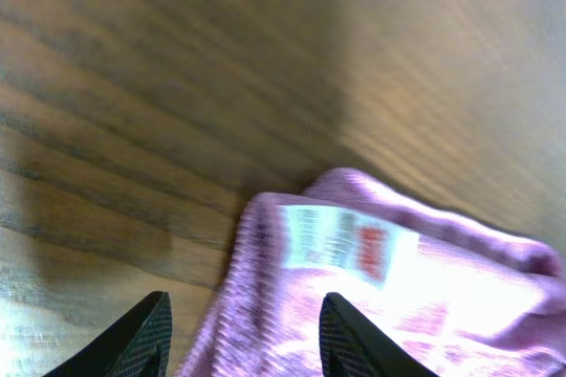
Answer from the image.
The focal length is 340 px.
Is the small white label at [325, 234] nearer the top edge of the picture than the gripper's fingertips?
Yes.
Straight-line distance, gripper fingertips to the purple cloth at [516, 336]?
25.1 cm.
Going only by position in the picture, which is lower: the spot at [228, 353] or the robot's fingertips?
The spot at [228, 353].
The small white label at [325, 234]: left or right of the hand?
Right.
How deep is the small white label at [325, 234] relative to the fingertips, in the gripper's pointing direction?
4.1 cm.
